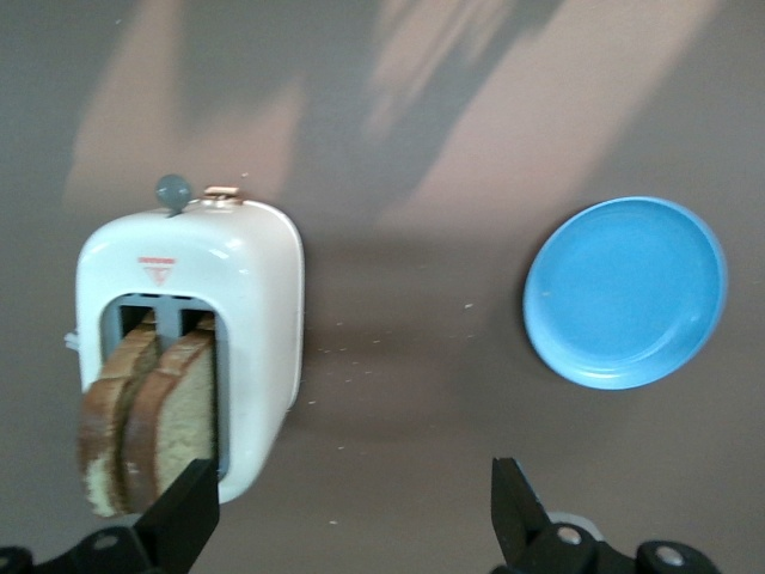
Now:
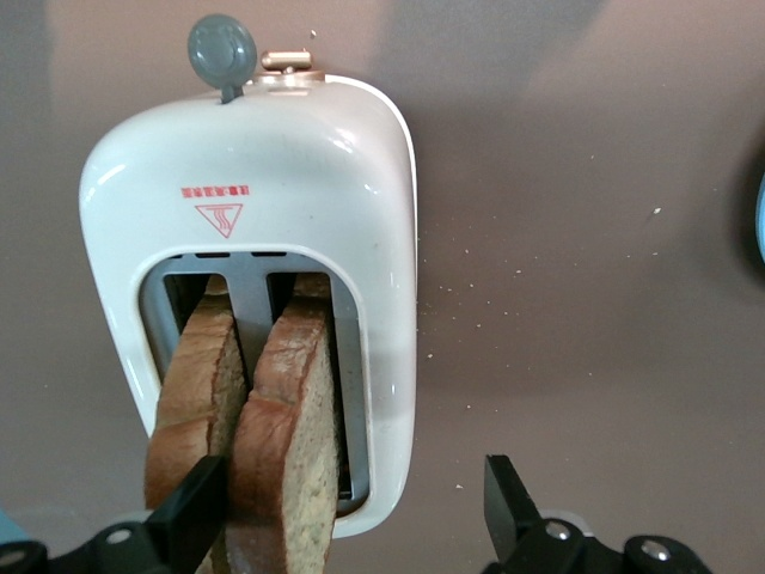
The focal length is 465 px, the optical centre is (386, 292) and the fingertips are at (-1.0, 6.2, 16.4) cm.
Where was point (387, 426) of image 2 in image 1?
[244, 415]
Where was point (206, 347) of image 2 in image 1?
[135, 345]
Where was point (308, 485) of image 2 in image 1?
[180, 434]
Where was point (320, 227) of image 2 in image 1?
[212, 285]
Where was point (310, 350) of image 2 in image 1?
[194, 351]
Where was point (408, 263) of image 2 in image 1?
[266, 313]
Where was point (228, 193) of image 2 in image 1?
[163, 262]
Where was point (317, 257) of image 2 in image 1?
[208, 301]
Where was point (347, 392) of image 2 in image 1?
[220, 389]
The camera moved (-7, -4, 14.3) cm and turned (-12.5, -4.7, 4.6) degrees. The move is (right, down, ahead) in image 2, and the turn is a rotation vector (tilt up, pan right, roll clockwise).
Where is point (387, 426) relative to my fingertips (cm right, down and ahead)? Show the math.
Match in image 1: (244, 415)
Lens distortion: small
Without the rotation = (244, 415) rotated by (12.5, 4.7, -4.6) degrees = (295, 318)
Disparity in y = 318 - 426 = -108 px
Pixels from centre = 318 - 292 = 26 px
Depth = (focal length * move down - pixels from centre * move ahead) / disparity = (465 * (-4) - 26 * 14.3) / (-108) = (-1860 - 371.8) / (-108) = -2231.8 / (-108) = 20.7 cm
Right of the camera = (x - centre x) * depth / focal length = (387 - 386) * 20.7 / 465 = 0.0 cm
Down from the camera = (y - centre y) * depth / focal length = (426 - 292) * 20.7 / 465 = 6.0 cm
From the fingertips = (right, down, depth) - fingertips = (0.0, 6.0, 20.7) - (-1.0, 6.2, 16.4) = (1.0, -0.2, 4.3) cm
If I closed now, would that point be between the fingertips? no
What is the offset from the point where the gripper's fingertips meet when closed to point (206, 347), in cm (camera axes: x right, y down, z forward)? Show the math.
Match in image 1: (135, 345)
Lens distortion: small
Without the rotation = (135, 345) rotated by (12.5, 4.7, -4.6) degrees = (184, 261)
Disparity in y = 261 - 347 = -86 px
Pixels from centre = 261 - 292 = -31 px
Depth = (focal length * move down - pixels from centre * move ahead) / disparity = (465 * (-4) - (-31) * 14.3) / (-86) = (-1860 - (-443.3)) / (-86) = -1416.7 / (-86) = 16.5 cm
Right of the camera = (x - centre x) * depth / focal length = (206 - 386) * 16.5 / 465 = -6.4 cm
Down from the camera = (y - centre y) * depth / focal length = (347 - 292) * 16.5 / 465 = 2.0 cm
From the fingertips = (right, down, depth) - fingertips = (-6.4, 2.0, 16.5) - (-1.0, 6.2, 16.4) = (-5.4, -4.2, 0.1) cm
If I closed now, would that point be between the fingertips? no
